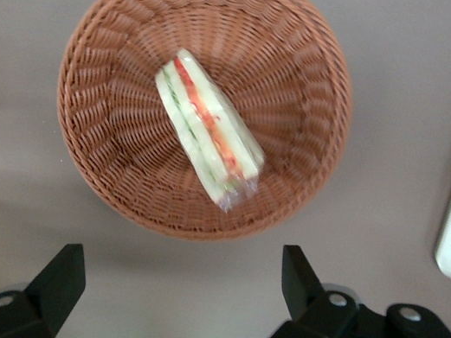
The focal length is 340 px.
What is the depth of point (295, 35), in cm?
32.1
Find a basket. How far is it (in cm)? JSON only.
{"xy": [257, 35], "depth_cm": 34.3}
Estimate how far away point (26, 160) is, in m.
0.42
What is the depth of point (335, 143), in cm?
33.6
